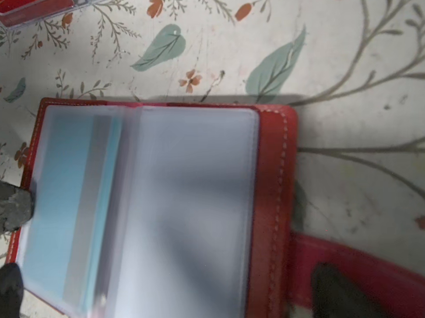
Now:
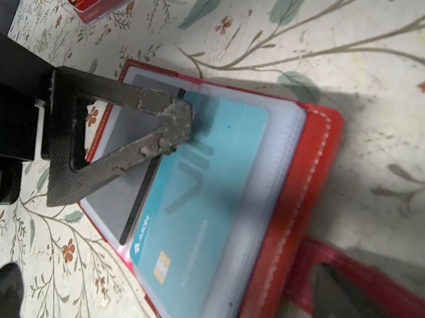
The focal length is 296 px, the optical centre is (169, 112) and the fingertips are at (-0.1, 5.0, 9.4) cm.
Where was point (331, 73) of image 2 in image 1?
[318, 178]
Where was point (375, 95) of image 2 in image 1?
[368, 218]
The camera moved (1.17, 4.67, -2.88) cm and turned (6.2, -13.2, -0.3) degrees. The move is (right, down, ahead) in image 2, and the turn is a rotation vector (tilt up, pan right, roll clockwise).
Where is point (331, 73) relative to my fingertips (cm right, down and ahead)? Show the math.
Same point in image 1: (318, 178)
Lens distortion: small
With the camera's turn undone = (318, 178) rotated by (-6.2, 13.2, 0.3) degrees = (424, 228)
Shift in y = 228 − 73 = 155 px
Pixels from centre = 228 − 112 = 116 px
Depth = (focal length × move down − pixels from centre × move ahead) ÷ shift = (296 × 4.67 − 116 × (-2.88)) ÷ 155 = (1382.32 − (-334.08)) ÷ 155 = 1716.4 ÷ 155 = 11.1 cm
Right of the camera = (x − centre x) × depth ÷ focal length = (331 − 169) × 11.1 ÷ 296 = 6.1 cm
Down from the camera = (y − centre y) × depth ÷ focal length = (73 − 112) × 11.1 ÷ 296 = -1.5 cm
Offset = (right, down, depth) − fingertips = (6.1, -1.5, 11.1) − (-0.1, 5.0, 9.4) = (6.2, -6.5, 1.7) cm
Would closing now pinch that exact spot? no
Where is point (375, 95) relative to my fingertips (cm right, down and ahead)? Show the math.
Same point in image 1: (368, 218)
Lens distortion: small
With the camera's turn undone = (368, 218) rotated by (-6.2, 13.2, 0.3) degrees = (503, 287)
Shift in y = 287 − 95 = 192 px
Pixels from centre = 287 − 112 = 175 px
Depth = (focal length × move down − pixels from centre × move ahead) ÷ shift = (296 × 4.67 − 175 × (-2.88)) ÷ 192 = (1382.32 − (-504)) ÷ 192 = 1886.32 ÷ 192 = 9.8 cm
Right of the camera = (x − centre x) × depth ÷ focal length = (375 − 169) × 9.8 ÷ 296 = 6.8 cm
Down from the camera = (y − centre y) × depth ÷ focal length = (95 − 112) × 9.8 ÷ 296 = -0.6 cm
Offset = (right, down, depth) − fingertips = (6.8, -0.6, 9.8) − (-0.1, 5.0, 9.4) = (6.9, -5.6, 0.4) cm
Would closing now pinch that exact spot? no
